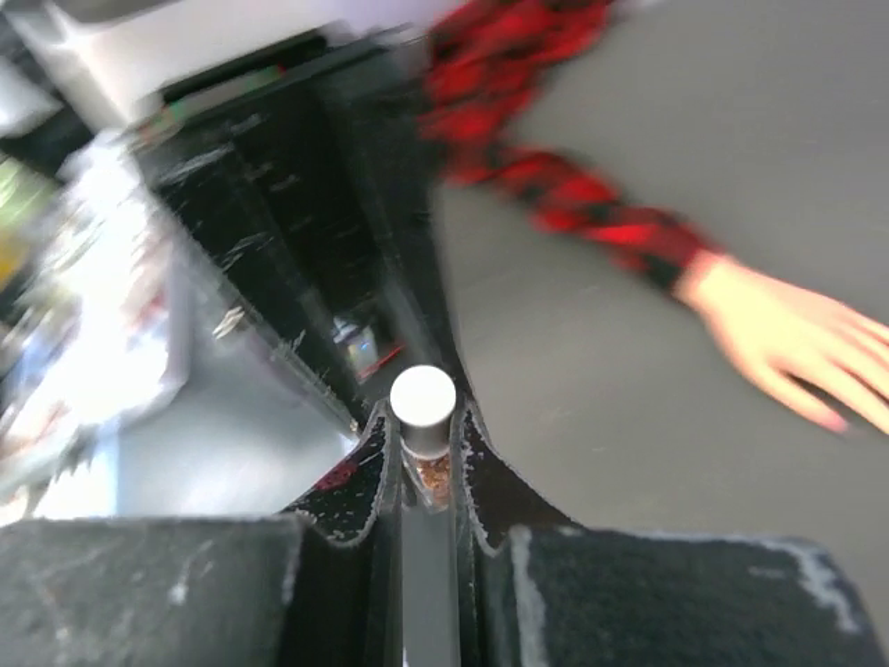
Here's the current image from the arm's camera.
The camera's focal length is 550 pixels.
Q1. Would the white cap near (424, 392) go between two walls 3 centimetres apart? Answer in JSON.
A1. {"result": true}

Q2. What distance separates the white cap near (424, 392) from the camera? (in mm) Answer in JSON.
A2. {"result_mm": 126}

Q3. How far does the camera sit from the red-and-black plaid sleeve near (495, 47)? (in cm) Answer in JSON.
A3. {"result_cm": 60}

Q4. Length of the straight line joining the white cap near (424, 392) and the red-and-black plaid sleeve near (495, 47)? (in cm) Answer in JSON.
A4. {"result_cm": 59}

